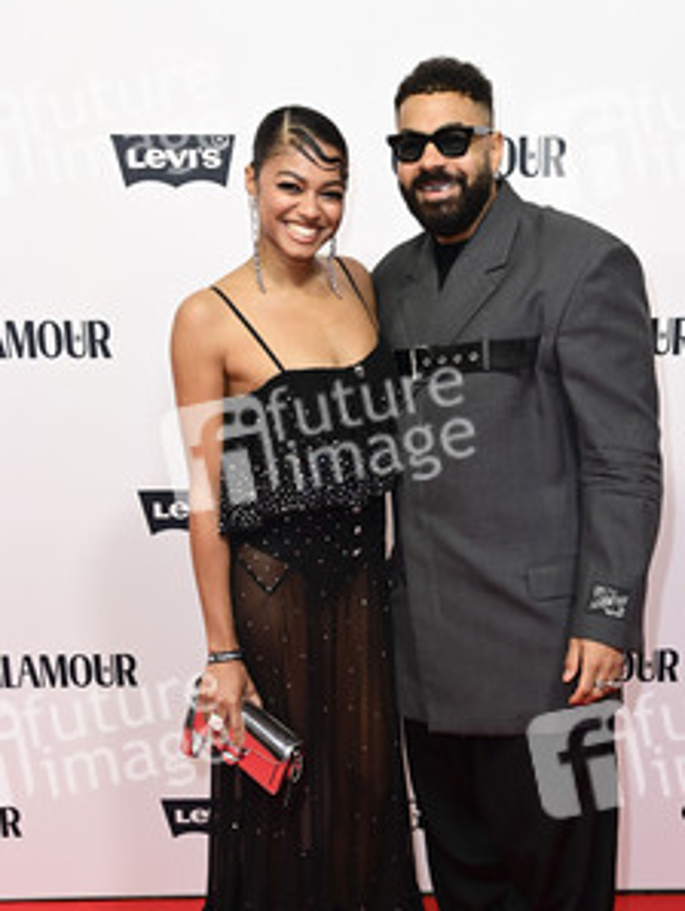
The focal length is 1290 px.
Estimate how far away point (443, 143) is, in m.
2.037
